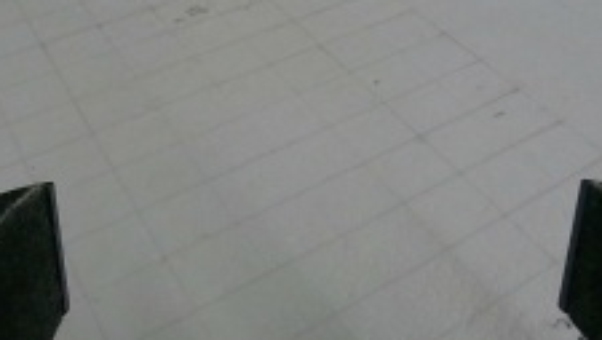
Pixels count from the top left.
the gridded mat at (x=284, y=108) depth estimate: 208 millimetres
point (x=453, y=239) depth value: 174 millimetres
line length point (x=544, y=81) to the gridded mat at (x=284, y=108): 98 millimetres
point (x=501, y=317) distance from viewpoint: 158 millimetres
